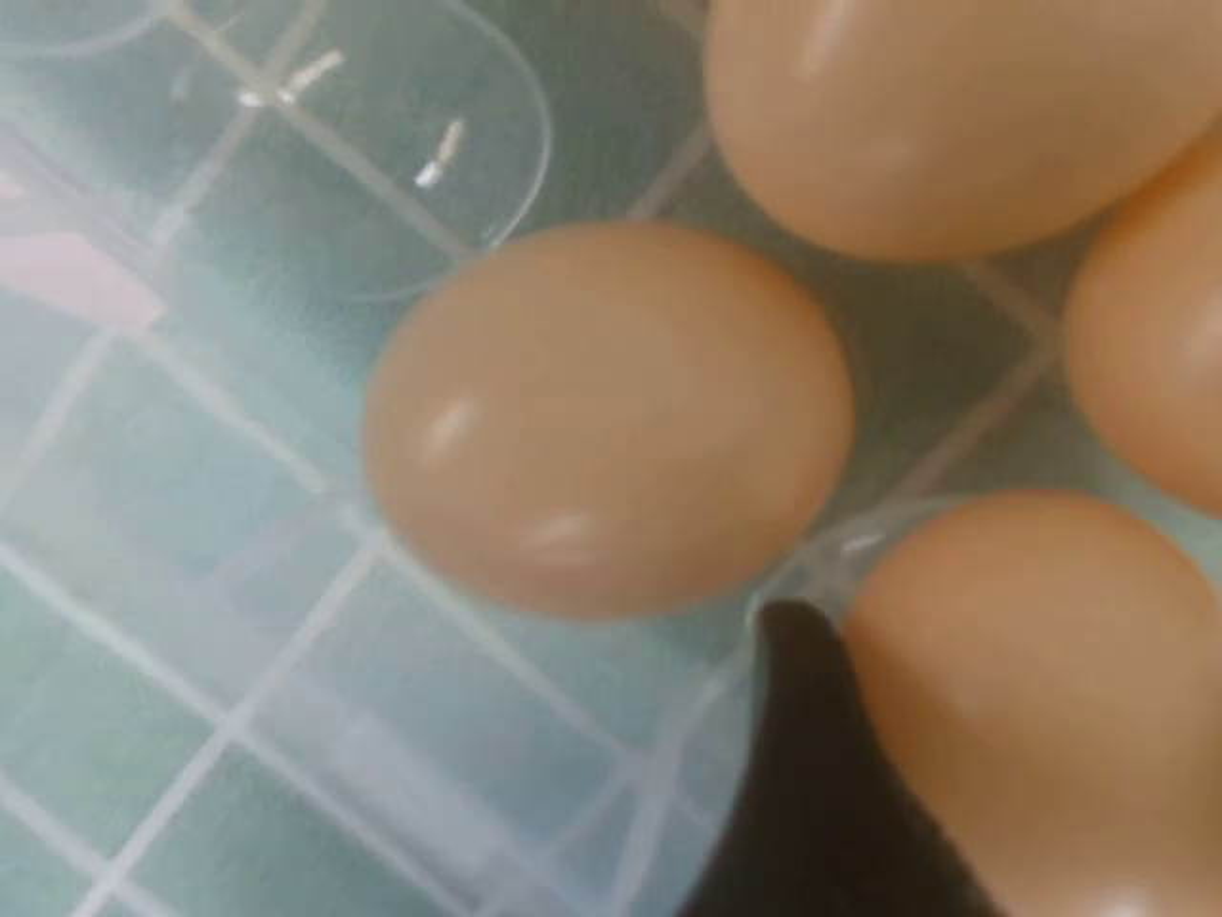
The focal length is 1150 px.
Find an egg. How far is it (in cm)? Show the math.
Pixel: (608, 419)
Opposite edges: (366, 448), (852, 394)
Apparent size = √((852 - 366)² + (448 - 394)²) = 489 px
Actual size ≈ 5.0 cm
Depth = focal length · actual size / apparent size = 1150 · 5.0 / 489 = 11.8 cm
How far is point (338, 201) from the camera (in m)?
0.150
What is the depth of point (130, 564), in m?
0.174
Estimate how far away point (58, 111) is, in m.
0.155
